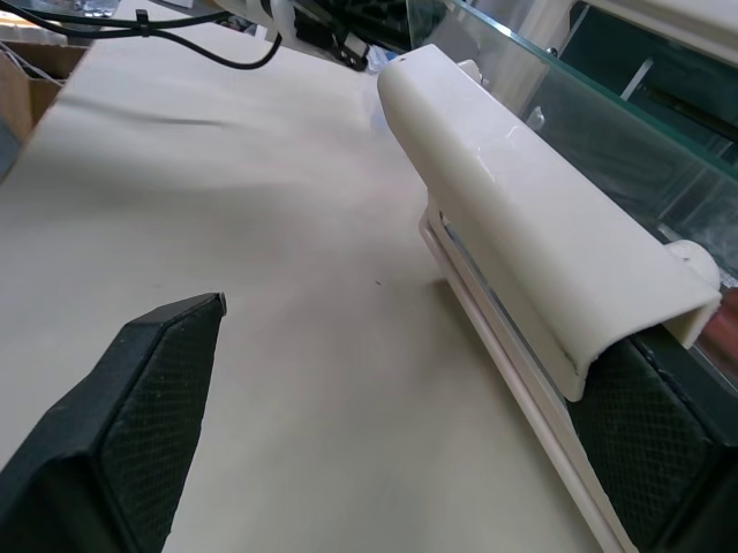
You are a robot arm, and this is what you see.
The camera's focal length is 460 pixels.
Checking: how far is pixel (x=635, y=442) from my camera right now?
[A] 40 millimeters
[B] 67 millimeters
B
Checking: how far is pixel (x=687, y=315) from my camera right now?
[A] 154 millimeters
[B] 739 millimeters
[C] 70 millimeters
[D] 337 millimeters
C
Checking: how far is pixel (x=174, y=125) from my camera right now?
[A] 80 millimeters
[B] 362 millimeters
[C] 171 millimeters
B
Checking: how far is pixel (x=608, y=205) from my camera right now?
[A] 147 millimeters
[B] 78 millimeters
B
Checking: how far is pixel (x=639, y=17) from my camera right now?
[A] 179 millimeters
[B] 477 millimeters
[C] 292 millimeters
A
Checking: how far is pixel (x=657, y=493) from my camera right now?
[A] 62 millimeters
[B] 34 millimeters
A
